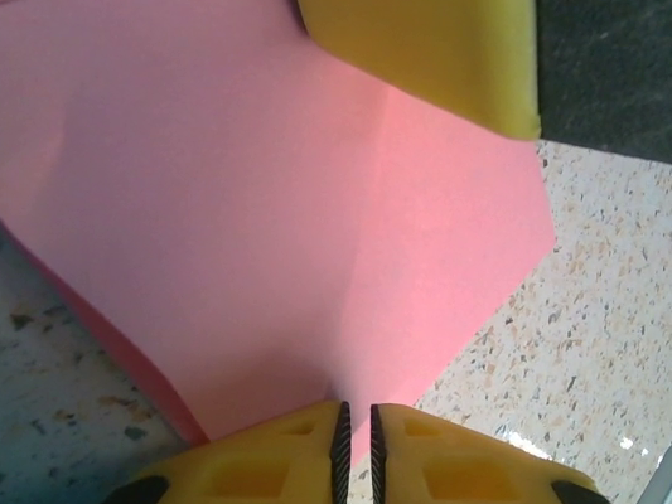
Input: Measured from the camera, is the point at x=647, y=208 farther than the sheet seen at x=264, y=198? Reply YES or NO.
Output: YES
Input: What depth does the camera see the point at x=112, y=437 at? Answer in a sentence.
Output: The camera sees the point at x=112, y=437 at a depth of 7.1 centimetres.
Input: Report the depth value at the point at x=192, y=214. Answer in a sentence.
Output: Measured from the camera, the point at x=192, y=214 is 7.2 centimetres away.
